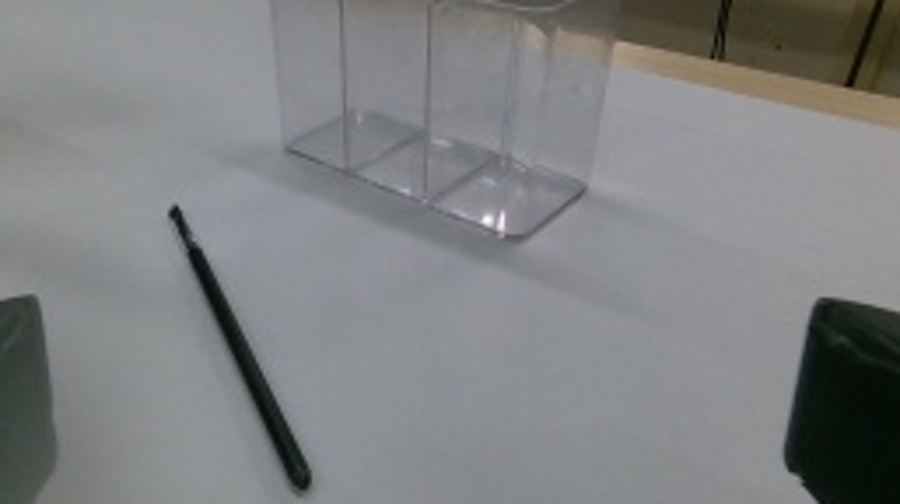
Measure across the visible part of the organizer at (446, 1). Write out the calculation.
Real span: about 13.1 cm
Edge pixels: (277, 45), (604, 85)
Apparent span = sqrt((604 - 277)^2 + (85 - 45)^2) = 329 px
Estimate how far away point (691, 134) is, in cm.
34.9
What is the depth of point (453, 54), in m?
0.257
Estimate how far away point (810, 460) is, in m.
0.083
